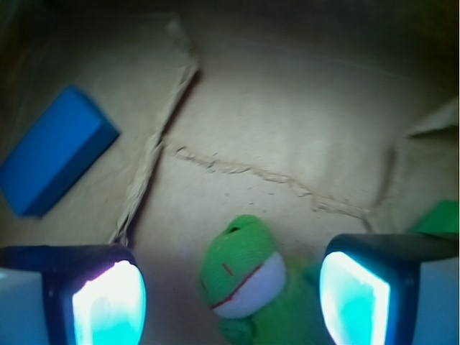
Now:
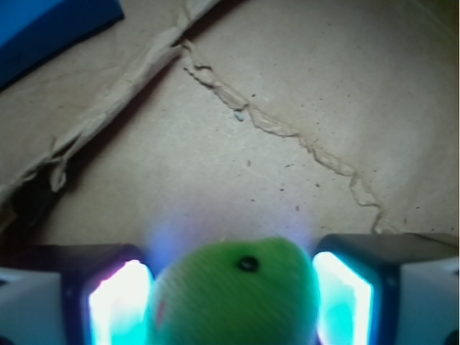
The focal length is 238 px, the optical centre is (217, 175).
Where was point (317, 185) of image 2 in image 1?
[270, 193]
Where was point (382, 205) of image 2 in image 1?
[312, 192]
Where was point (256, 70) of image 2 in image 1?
[212, 138]
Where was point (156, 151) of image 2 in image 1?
[170, 206]
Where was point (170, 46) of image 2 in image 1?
[157, 145]
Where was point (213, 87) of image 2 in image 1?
[190, 158]
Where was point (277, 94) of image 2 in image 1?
[229, 148]
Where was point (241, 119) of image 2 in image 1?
[213, 171]
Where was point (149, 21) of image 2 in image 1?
[138, 130]
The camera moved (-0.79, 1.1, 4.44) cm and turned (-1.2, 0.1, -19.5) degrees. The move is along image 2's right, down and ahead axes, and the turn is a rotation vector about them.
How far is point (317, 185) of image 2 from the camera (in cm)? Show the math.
In image 1: (270, 193)
Lens distortion: small
With the camera's turn undone = (270, 193) rotated by (1.2, -0.1, 19.5) degrees = (261, 205)
Disparity in x = 261 - 317 = -56 px
Pixels from centre = 261 - 217 = 44 px
Depth = (focal length * move right - pixels from centre * move ahead) / disparity = (238 * (-0.79) - 44 * 4.44) / (-56) = (-188.02 - 195.36) / (-56) = -383.38 / (-56) = 6.8 cm
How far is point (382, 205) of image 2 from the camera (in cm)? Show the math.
In image 1: (312, 192)
Lens distortion: too large to triangulate
Depth: about 6.5 cm
